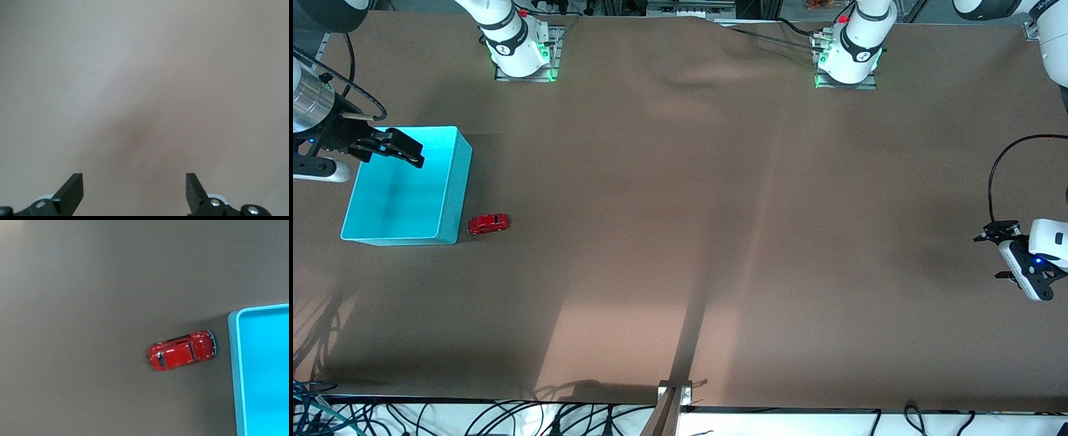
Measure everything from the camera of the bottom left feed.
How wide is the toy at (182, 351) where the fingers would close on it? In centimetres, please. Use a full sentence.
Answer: The physical width of the toy at (182, 351) comes out to 4.4 centimetres.
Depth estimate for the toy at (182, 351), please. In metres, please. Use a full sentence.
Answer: The z-distance from the camera to the toy at (182, 351) is 0.523 metres.
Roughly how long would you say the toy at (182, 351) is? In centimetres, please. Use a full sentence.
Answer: Measured end to end, the toy at (182, 351) is approximately 10.5 centimetres.
